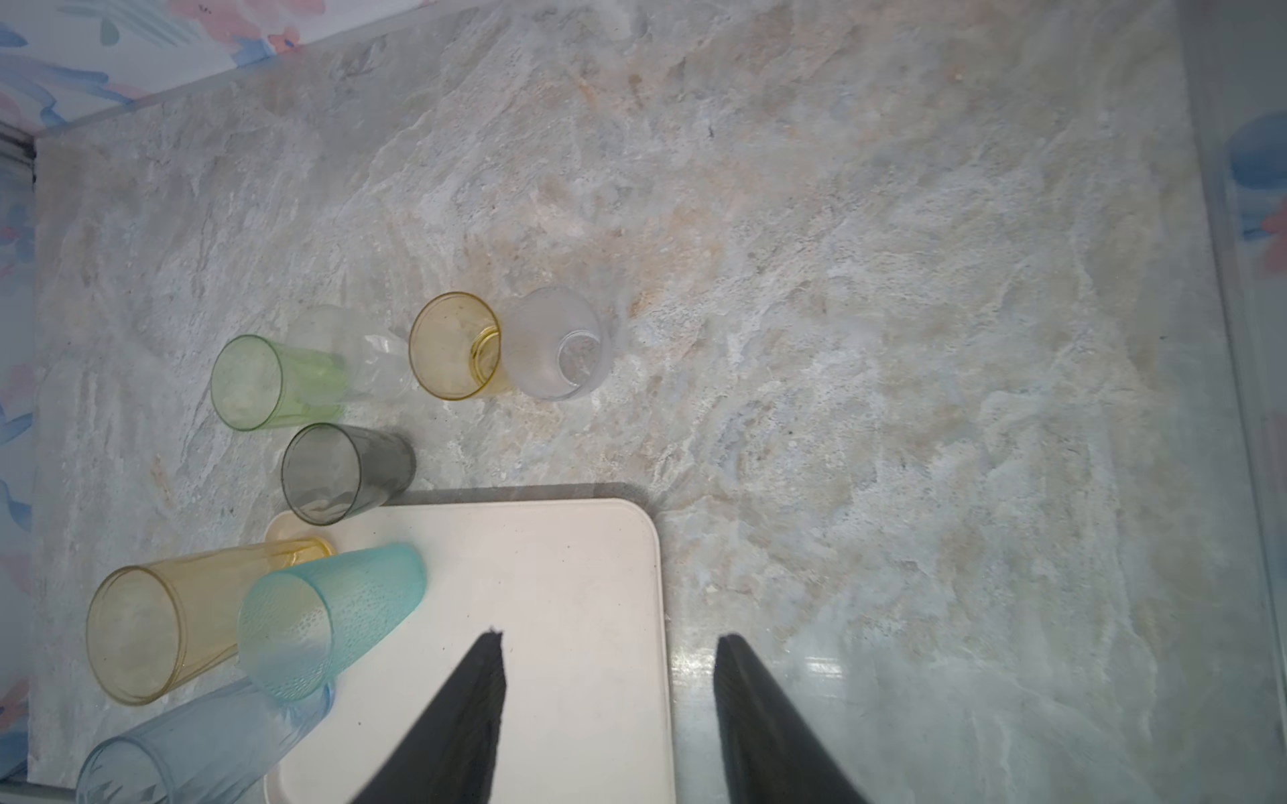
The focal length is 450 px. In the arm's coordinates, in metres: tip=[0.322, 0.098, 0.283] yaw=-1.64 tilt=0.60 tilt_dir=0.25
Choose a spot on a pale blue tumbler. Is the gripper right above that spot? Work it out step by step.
Pale blue tumbler: at (319, 610)
Going straight down, the gripper lands at: (691, 506)
Offset right in the picture ≈ -0.237 m
Offset up in the picture ≈ -0.057 m
Picture right, in the arm's axes = (cos(yaw), sin(yaw)) = (cos(-1.64), sin(-1.64)) = (-0.069, -0.998)
Picture up, in the arm's axes = (-sin(yaw), cos(yaw)) = (0.998, -0.069)
Move = offset right × picture right + offset up × picture up = -0.237 × (-0.069, -0.998) + (-0.057) × (0.998, -0.069) = (-0.041, 0.240) m
Target = tip + move = (0.322, 0.098) + (-0.041, 0.240) = (0.281, 0.338) m
Length of the move = √((-0.041)² + 0.240²) = 0.243 m
Lined up (within 0.02 m)? 0.243 ≥ 0.02, so no
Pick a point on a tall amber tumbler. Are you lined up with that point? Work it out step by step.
Tall amber tumbler: at (163, 610)
Going straight down, the gripper lands at: (691, 506)
Offset right in the picture ≈ -0.336 m
Offset up in the picture ≈ -0.058 m
Picture right, in the arm's axes = (cos(yaw), sin(yaw)) = (cos(-1.64), sin(-1.64)) = (-0.069, -0.998)
Picture up, in the arm's axes = (-sin(yaw), cos(yaw)) = (0.998, -0.069)
Move = offset right × picture right + offset up × picture up = -0.336 × (-0.069, -0.998) + (-0.058) × (0.998, -0.069) = (-0.035, 0.339) m
Target = tip + move = (0.322, 0.098) + (-0.035, 0.339) = (0.287, 0.437) m
Length of the move = √((-0.035)² + 0.339²) = 0.341 m
Lined up (within 0.02 m)? 0.341 ≥ 0.02, so no
